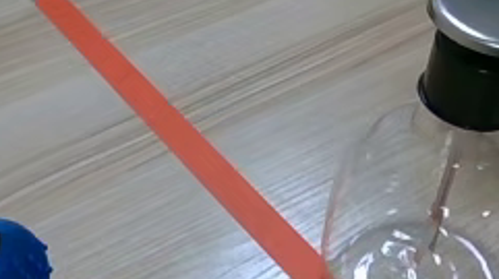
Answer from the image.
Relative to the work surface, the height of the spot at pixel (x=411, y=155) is 0.089 m.
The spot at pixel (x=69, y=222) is 0.000 m above the work surface.
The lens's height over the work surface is 0.310 m.
